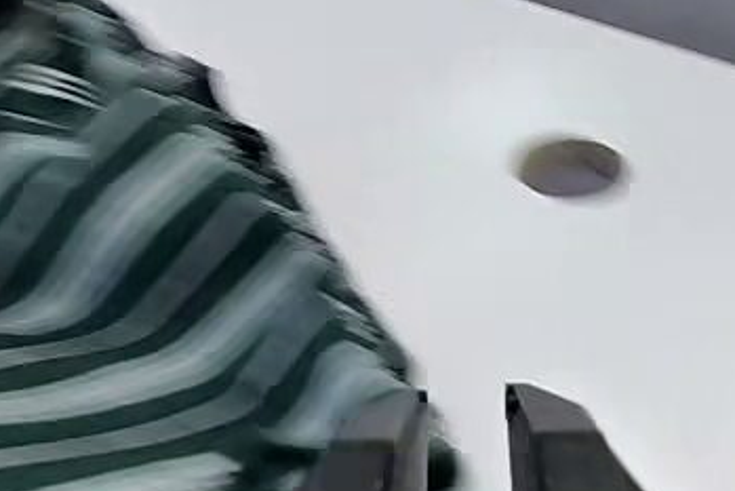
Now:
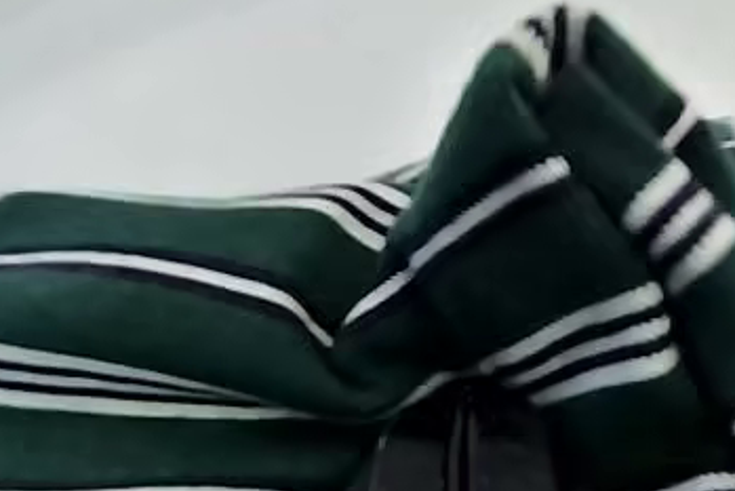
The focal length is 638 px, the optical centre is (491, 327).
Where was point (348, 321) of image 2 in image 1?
moved
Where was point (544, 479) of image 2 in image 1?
on the gripper
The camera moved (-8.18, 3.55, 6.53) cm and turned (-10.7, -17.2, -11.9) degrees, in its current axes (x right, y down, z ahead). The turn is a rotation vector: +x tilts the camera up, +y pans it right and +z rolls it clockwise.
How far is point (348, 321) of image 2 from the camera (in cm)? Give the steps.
In image 1: it moved, so can't triangulate
Depth by eye ≈ 9.4 cm
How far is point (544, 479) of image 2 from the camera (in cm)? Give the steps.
In image 1: it moves with the camera, so can't triangulate
Depth by eye ≈ 7.2 cm
